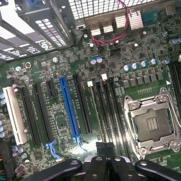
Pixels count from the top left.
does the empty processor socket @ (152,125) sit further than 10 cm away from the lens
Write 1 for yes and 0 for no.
1
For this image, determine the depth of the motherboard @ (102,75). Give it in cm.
20.7 cm
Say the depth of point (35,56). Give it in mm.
231 mm
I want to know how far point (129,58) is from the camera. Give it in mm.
223 mm
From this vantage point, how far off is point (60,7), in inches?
6.1 in
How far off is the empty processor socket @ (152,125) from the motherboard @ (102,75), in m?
0.108 m
